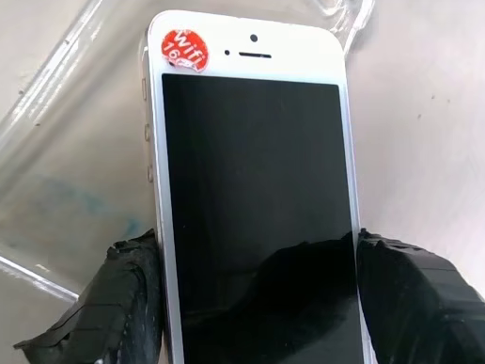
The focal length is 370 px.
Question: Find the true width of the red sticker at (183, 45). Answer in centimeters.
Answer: 1.1

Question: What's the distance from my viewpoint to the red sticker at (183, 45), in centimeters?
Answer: 9.0

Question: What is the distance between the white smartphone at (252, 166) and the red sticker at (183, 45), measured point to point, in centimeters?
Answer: 3.4

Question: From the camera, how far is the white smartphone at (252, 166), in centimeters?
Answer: 9.4

